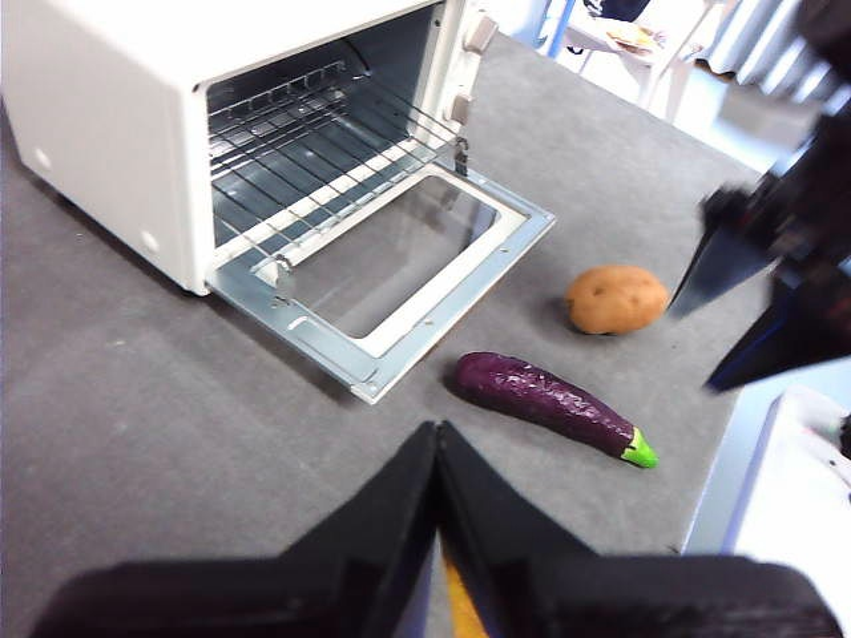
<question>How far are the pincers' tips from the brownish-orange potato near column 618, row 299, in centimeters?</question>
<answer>43.5 centimeters</answer>
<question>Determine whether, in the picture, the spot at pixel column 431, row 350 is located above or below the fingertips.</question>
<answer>above</answer>
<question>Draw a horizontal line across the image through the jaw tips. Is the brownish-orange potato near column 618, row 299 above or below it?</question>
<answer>above</answer>
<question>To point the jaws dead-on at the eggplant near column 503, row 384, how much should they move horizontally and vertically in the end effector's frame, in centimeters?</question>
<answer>right: 5.1 centimeters and down: 13.7 centimeters</answer>
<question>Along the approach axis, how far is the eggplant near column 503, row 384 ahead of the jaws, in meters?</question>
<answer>0.309 meters</answer>
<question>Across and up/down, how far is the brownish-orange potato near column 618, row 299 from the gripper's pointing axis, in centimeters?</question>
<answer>right: 15.8 centimeters and down: 9.7 centimeters</answer>
